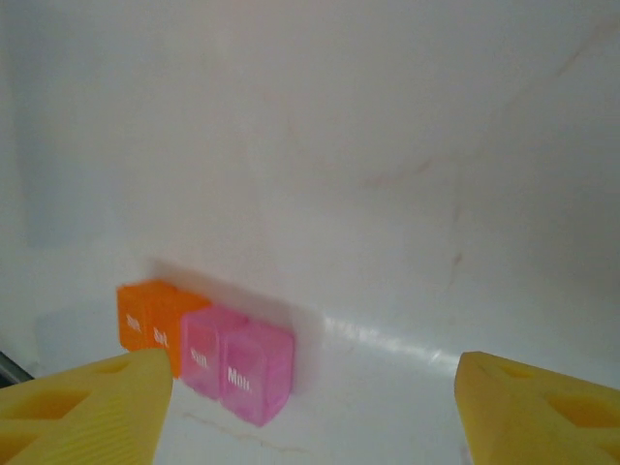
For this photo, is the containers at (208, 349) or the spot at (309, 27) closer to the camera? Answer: spot at (309, 27)
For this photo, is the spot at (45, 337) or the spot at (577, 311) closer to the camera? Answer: spot at (577, 311)
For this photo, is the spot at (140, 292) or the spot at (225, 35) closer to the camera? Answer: spot at (225, 35)
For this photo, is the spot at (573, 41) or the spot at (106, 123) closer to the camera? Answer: spot at (573, 41)
